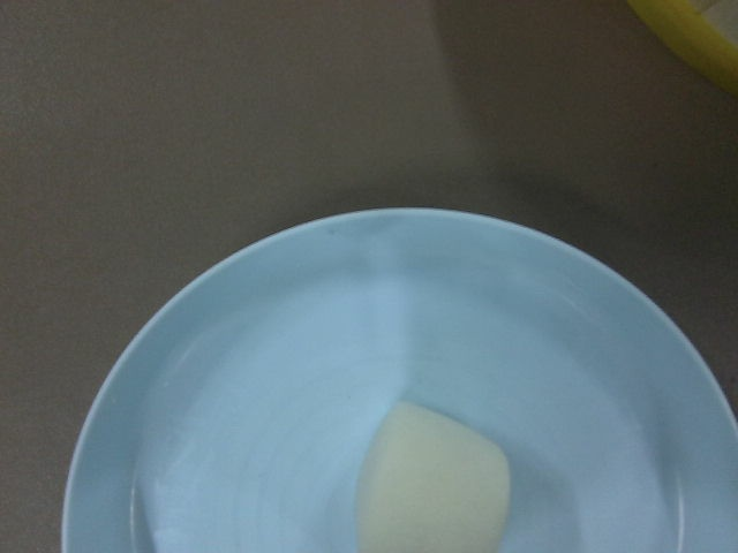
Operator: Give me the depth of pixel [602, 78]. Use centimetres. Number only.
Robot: 15.3
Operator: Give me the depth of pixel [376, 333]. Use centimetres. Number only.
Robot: 15.2
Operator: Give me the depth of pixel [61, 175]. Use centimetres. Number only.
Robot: 15.9
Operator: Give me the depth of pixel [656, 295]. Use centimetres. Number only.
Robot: 15.5
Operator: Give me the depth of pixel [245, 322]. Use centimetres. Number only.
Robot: 15.0
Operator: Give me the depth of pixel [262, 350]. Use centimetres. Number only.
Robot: 15.3
